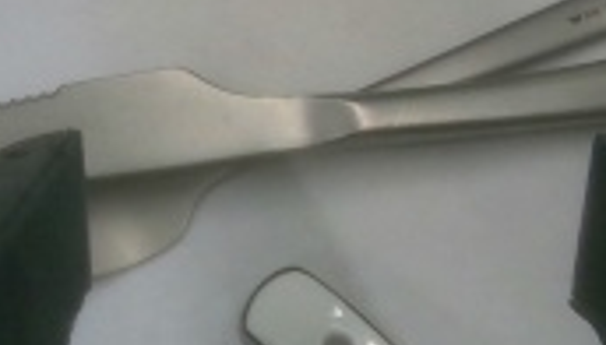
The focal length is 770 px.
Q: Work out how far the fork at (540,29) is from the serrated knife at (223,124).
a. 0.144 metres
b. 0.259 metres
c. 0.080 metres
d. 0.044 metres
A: c
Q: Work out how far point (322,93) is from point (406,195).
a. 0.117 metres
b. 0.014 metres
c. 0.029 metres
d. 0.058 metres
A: c
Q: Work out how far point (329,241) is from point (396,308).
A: 0.019 metres
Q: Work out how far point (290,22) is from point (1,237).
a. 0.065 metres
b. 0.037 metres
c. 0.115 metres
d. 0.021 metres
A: c
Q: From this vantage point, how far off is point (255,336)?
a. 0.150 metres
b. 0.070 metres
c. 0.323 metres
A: a
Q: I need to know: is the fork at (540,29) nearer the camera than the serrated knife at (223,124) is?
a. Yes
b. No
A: b
